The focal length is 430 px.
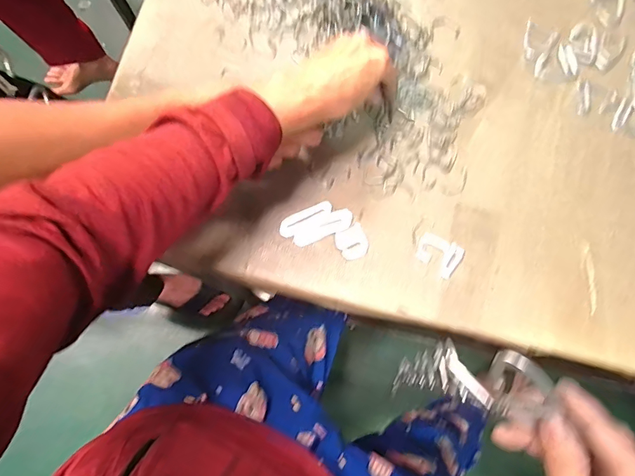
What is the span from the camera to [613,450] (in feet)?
0.652

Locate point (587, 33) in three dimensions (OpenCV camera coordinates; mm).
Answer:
(300, -227, 468)

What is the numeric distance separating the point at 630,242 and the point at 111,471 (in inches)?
20.32

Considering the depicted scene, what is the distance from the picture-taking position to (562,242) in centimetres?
42.2

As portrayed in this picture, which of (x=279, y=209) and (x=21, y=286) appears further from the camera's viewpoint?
(x=279, y=209)

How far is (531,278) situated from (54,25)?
118.7cm

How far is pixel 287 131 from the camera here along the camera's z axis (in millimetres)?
360

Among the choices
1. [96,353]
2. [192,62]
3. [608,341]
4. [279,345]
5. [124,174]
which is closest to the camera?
[124,174]

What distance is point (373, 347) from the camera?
3.784ft

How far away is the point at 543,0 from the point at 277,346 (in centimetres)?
51.7

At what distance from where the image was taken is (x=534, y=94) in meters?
0.450

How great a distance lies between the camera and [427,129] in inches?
17.80

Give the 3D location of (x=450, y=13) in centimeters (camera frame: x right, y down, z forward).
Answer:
(15.0, -25.3, 48.3)

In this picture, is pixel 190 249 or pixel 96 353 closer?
pixel 190 249

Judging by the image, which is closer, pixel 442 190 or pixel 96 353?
pixel 442 190

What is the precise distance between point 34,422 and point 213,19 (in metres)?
1.117

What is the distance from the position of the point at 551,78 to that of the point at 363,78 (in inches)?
9.28

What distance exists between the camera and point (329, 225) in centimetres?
43.5

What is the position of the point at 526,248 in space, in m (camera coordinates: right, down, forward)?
(0.207, 0.010, 0.420)

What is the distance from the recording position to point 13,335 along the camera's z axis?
0.215 metres

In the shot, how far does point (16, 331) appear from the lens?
21.6cm

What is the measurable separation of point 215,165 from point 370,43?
176 mm

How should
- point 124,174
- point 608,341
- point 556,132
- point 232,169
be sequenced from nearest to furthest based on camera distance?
point 124,174, point 232,169, point 608,341, point 556,132
